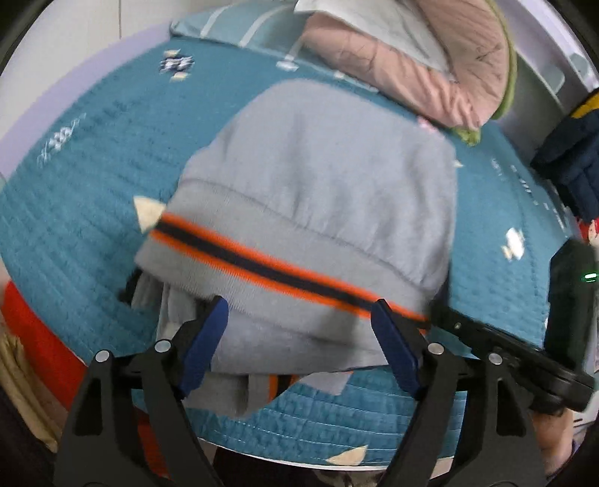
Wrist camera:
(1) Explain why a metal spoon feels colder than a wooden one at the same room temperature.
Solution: Metal conducts heat away from your hand faster than wood does.
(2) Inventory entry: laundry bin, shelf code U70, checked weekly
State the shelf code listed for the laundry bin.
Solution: Shelf code U70
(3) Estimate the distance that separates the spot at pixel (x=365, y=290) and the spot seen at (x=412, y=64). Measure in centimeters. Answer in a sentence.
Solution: The spot at pixel (x=365, y=290) and the spot seen at (x=412, y=64) are 43.7cm apart.
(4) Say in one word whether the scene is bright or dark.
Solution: Bright
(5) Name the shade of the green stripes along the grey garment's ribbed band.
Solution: They're orange and black, not green.
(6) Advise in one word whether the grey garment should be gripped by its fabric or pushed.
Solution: Gripped
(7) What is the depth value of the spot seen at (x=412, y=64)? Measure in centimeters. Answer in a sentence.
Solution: Relative to the camera, the spot seen at (x=412, y=64) sits at a depth of 29.6cm.
